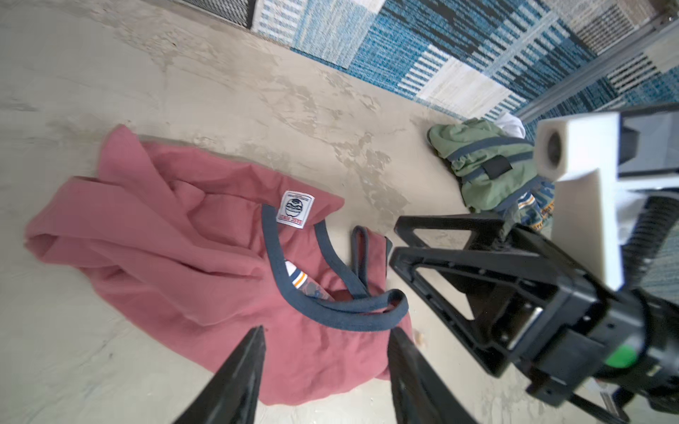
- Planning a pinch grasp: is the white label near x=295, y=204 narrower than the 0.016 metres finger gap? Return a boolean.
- False
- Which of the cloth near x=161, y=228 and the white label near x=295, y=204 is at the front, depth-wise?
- The cloth
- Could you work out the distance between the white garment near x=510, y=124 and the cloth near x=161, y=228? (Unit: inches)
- 23.9 inches
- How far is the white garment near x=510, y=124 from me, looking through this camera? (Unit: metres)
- 0.482 metres
